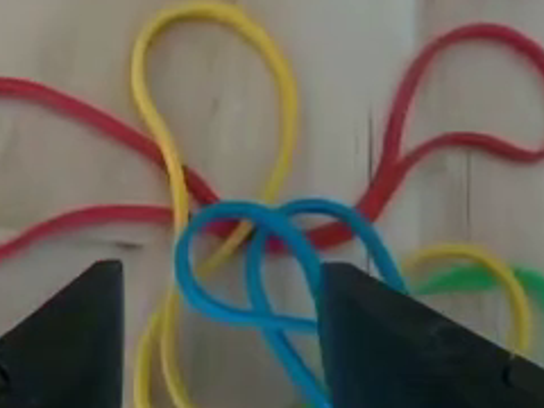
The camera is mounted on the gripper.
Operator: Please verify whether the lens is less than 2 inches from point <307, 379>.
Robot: No
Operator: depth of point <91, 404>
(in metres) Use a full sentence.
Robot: In camera coordinates, point <91, 404> has a depth of 0.076 metres.
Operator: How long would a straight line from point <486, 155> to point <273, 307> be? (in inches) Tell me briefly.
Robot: Straight-line distance, point <486, 155> to point <273, 307>: 2.4 inches.
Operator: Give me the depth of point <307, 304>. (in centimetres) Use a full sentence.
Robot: Point <307, 304> has a depth from the camera of 13.6 centimetres.
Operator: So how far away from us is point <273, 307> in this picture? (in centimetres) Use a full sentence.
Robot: The depth of point <273, 307> is 13.2 centimetres.
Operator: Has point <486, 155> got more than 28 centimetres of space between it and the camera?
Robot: No
